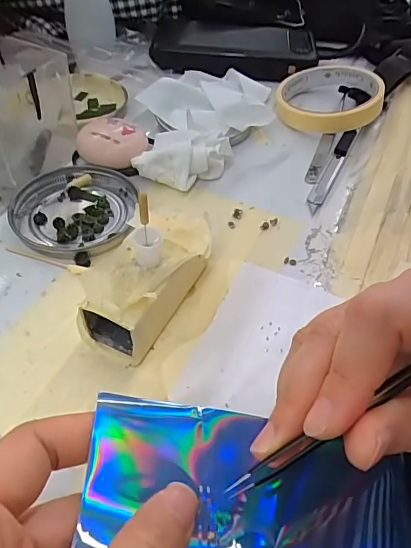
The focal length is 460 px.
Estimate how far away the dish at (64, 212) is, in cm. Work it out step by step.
Edge pixels: (7, 210), (136, 210)
True size ≈ 8.3 cm
Apparent size = 136 − 7 = 129 px
Depth = focal length × true size / apparent size = 460 × 8.3 / 129 = 29.6 cm
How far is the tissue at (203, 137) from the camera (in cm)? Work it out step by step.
Edge pixels: (136, 99), (269, 99)
True size ≈ 10.6 cm
Apparent size = 269 − 136 = 133 px
Depth = focal length × true size / apparent size = 460 × 10.6 / 133 = 36.7 cm
